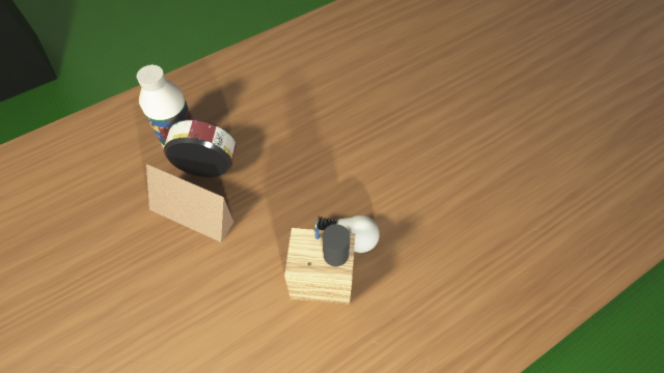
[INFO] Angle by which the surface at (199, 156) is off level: 90 deg
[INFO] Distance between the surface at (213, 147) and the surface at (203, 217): 3.3 in
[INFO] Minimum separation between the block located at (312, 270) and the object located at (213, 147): 5.4 in
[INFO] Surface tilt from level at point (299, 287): 90 deg
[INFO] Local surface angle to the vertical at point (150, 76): 90 deg
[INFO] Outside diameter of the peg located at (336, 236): 1.0 in
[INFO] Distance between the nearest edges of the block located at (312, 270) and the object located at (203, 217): 3.6 in
